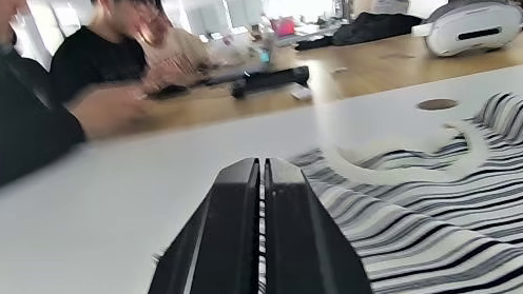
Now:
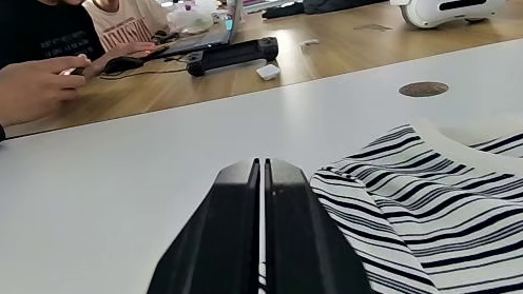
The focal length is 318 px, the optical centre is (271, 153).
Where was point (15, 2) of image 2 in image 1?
[87, 40]
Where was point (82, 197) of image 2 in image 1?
[158, 185]
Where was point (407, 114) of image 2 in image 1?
[423, 123]
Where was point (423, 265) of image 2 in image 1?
moved
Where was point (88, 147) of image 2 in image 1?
[154, 151]
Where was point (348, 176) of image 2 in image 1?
moved
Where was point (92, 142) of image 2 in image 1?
[157, 149]
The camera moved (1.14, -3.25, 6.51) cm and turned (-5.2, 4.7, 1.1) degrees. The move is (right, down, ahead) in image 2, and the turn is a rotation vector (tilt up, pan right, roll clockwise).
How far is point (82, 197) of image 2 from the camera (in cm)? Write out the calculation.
In image 1: (158, 185)
Lens distortion: small
Without the rotation = (158, 185) rotated by (5.2, -4.7, -1.1) degrees = (129, 159)
Shift in x = 129 - 82 = 47 px
Pixels from centre = 129 - 271 = -142 px
Depth = (focal length * move right - pixels from centre * move ahead) / shift = (318 * 1.14 - (-142) * 6.51) / 47 = (362.52 - (-924.42)) / 47 = 1286.94 / 47 = 27.4 cm
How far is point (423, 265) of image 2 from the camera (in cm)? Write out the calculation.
In image 1: it moved, so can't triangulate
Depth ~ 16.0 cm
